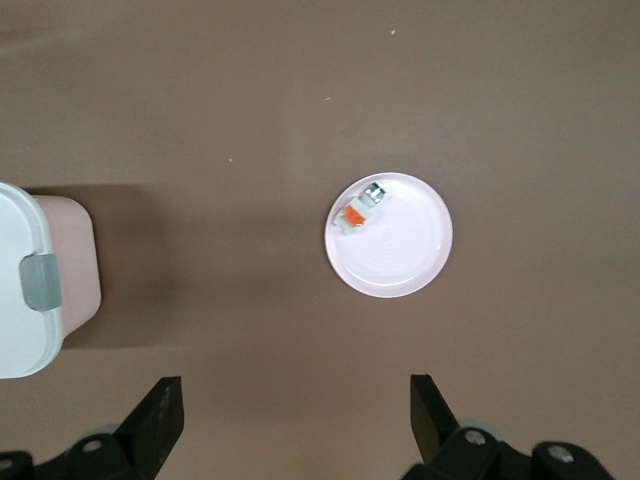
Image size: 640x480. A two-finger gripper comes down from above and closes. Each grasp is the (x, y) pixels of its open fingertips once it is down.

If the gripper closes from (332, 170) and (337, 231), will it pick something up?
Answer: No

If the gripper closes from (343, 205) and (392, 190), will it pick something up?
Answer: No

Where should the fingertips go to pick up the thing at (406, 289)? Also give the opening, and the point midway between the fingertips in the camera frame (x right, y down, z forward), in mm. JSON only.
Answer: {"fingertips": [[342, 287], [356, 272]], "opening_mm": 31, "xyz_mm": [41, 58, 594]}

